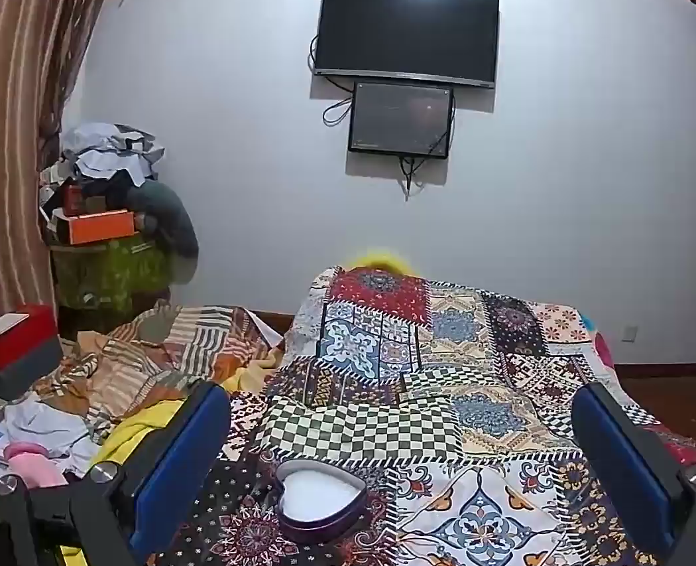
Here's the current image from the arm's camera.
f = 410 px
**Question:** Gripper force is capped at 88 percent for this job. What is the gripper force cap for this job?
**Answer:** 88 percent

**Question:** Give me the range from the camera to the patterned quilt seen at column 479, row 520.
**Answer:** Around 37.4 cm.

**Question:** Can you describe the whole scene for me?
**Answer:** A patchwork cloth covers a large piece of furniture in a room with pale walls, and an open container rests on it between the gripper's jaws. Two dark screens are mounted on the wall behind. On the left there are striped curtains, rumpled fabrics and a pile of clothes and other belongings.

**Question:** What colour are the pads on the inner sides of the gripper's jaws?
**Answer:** The pads are dark blue.

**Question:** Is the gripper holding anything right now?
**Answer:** No, its jaws are open and nothing is held between them.

